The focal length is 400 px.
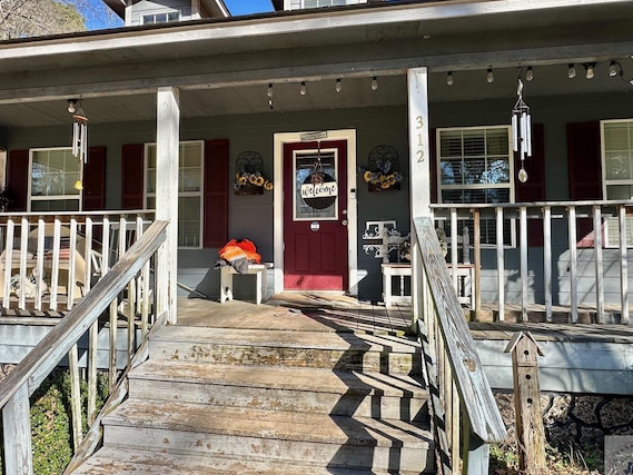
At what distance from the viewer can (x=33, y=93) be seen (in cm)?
367

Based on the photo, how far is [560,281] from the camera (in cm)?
446

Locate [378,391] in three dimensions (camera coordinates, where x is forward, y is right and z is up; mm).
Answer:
(2387, 365, -898)

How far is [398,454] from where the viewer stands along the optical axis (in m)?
2.11

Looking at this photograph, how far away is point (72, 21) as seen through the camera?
11.6 m

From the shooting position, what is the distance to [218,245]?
16.7 feet

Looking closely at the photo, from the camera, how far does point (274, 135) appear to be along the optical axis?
5.01 m

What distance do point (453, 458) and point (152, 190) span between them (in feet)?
15.2

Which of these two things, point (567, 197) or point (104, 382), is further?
point (567, 197)

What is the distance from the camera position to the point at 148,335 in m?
2.91

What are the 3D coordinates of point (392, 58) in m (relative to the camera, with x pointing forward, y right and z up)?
(3.17, 0.60, 1.43)

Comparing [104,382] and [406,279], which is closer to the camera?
[104,382]

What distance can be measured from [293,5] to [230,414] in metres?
4.84

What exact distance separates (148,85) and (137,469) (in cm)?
292

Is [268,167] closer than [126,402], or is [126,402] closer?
[126,402]

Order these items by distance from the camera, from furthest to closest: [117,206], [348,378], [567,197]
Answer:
[117,206]
[567,197]
[348,378]

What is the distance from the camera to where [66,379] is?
3182mm

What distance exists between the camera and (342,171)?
4.96 m

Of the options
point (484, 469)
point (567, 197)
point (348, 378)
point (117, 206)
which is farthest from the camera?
point (117, 206)

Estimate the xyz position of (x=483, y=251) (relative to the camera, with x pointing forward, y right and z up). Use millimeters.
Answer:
(4597, 1899, -161)

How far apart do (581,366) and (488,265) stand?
193 centimetres

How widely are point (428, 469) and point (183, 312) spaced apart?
2602mm

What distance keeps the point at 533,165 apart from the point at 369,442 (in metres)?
3.72
